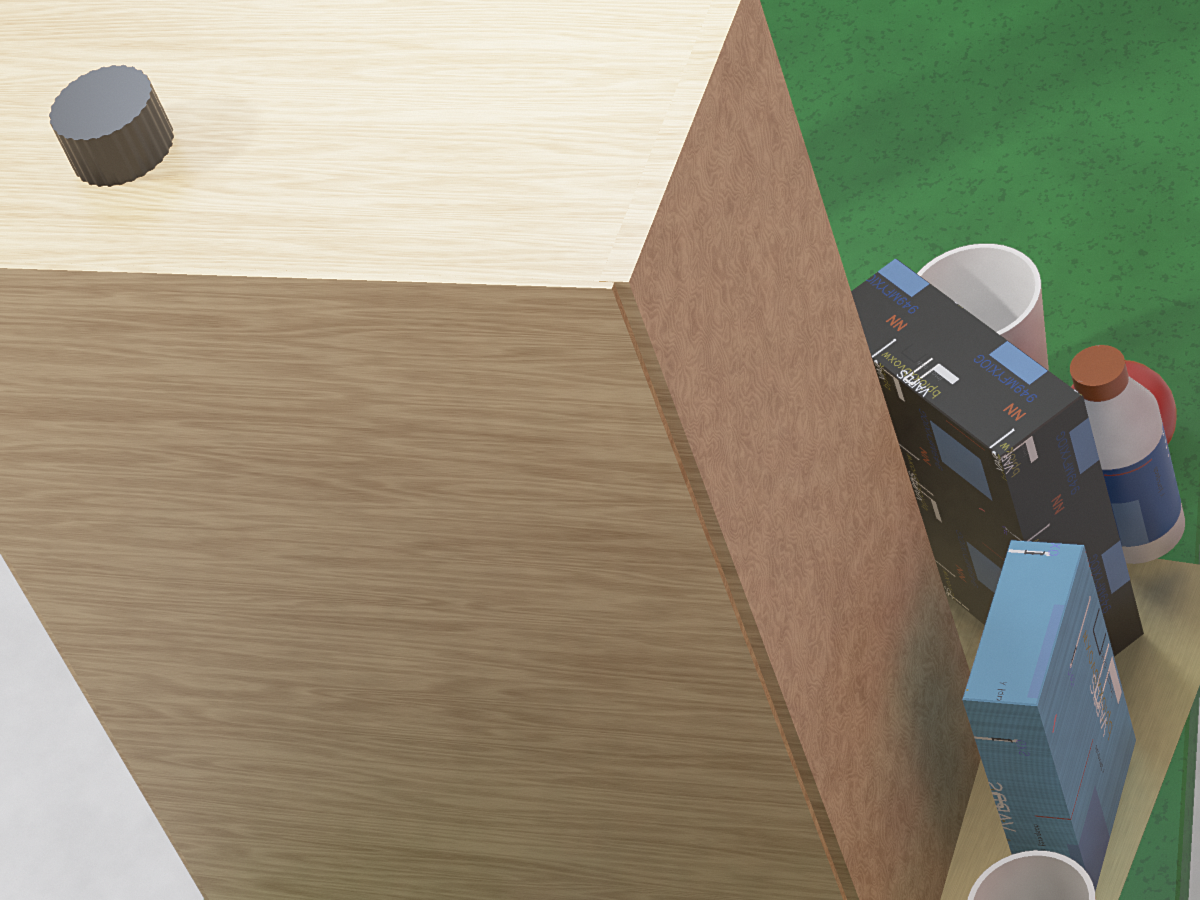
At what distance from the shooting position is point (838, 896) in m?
1.828

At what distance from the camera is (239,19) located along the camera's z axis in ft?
5.612

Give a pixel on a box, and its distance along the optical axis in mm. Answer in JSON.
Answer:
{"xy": [1050, 707], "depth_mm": 1835}

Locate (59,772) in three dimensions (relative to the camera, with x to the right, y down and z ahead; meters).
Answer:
(-0.450, 0.268, 3.066)

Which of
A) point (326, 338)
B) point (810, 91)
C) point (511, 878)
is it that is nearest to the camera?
point (326, 338)

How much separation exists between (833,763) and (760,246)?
277mm

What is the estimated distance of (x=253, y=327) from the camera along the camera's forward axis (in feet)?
5.295

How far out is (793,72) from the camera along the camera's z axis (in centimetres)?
243.4

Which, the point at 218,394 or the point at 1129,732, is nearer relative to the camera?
the point at 218,394

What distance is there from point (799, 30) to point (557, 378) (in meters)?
0.930

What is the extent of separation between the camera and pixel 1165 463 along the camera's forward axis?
203.6cm

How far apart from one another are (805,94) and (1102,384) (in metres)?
0.493

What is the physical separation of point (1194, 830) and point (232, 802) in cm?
101.2

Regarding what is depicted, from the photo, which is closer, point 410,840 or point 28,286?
point 28,286

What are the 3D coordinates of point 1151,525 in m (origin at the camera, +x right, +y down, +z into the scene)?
(0.307, 0.042, 2.053)

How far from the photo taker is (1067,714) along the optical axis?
1.864 metres

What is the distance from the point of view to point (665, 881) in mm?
1866

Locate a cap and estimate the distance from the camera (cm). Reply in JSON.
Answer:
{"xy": [111, 125], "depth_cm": 163.5}

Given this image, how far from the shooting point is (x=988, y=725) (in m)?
1.839
